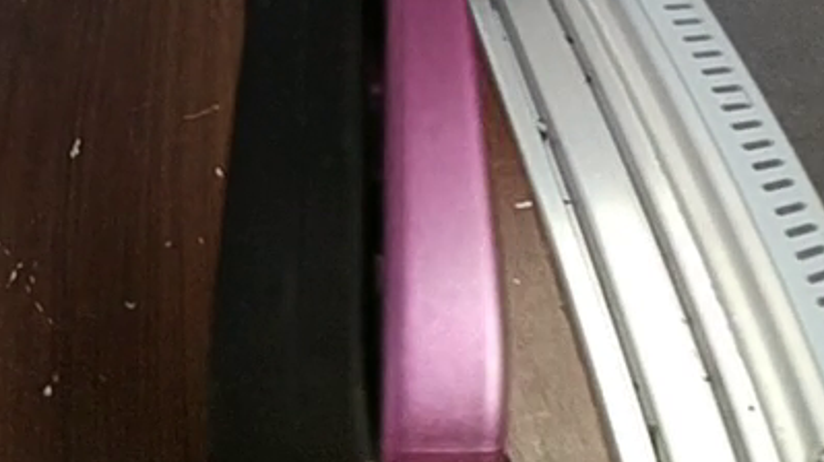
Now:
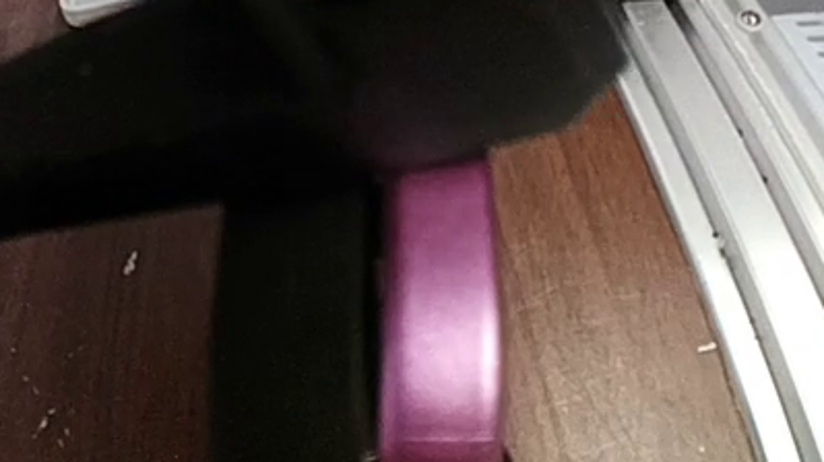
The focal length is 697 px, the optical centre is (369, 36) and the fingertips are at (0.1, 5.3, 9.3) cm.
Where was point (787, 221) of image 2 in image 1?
[606, 116]
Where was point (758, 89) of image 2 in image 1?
[587, 5]
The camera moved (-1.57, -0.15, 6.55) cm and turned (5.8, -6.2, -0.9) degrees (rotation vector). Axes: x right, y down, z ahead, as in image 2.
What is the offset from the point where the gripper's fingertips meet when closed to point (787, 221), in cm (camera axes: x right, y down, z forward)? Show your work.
Match in image 1: (606, 116)
Lens distortion: too large to triangulate
Depth by eye ~ 20.9 cm
Right of the camera ~ 14.7 cm
Down from the camera ~ 6.5 cm
Offset = (right, down, depth) - fingertips = (14.7, 6.5, 20.9) - (0.1, 5.3, 9.3) = (14.6, 1.2, 11.6) cm
Would the fingertips close on that exact spot? no
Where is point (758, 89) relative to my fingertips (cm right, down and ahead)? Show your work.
Match in image 1: (587, 5)
Lens distortion: too large to triangulate
Depth by eye ~ 25.6 cm
Right of the camera ~ 16.0 cm
Down from the camera ~ 2.2 cm
Offset = (right, down, depth) - fingertips = (16.0, 2.2, 25.6) - (0.1, 5.3, 9.3) = (15.9, -3.1, 16.3) cm
Would the fingertips close on that exact spot? no
